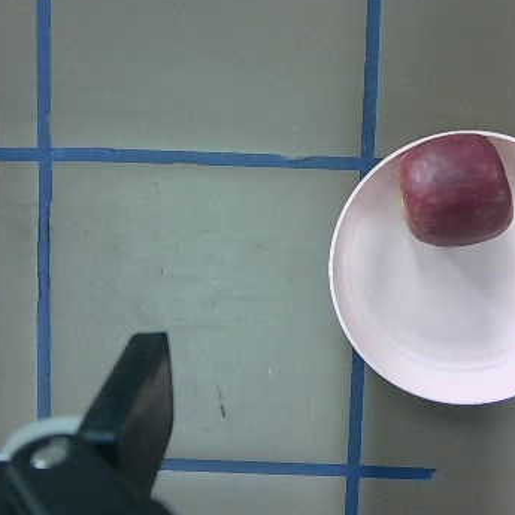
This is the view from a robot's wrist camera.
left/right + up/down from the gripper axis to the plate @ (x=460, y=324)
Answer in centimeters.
The gripper should go 7.9 cm right and 14.3 cm down.
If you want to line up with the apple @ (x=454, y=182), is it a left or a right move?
right
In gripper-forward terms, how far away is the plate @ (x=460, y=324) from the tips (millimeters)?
344 mm along the approach axis.
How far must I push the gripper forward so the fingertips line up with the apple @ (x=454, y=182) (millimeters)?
290 mm.
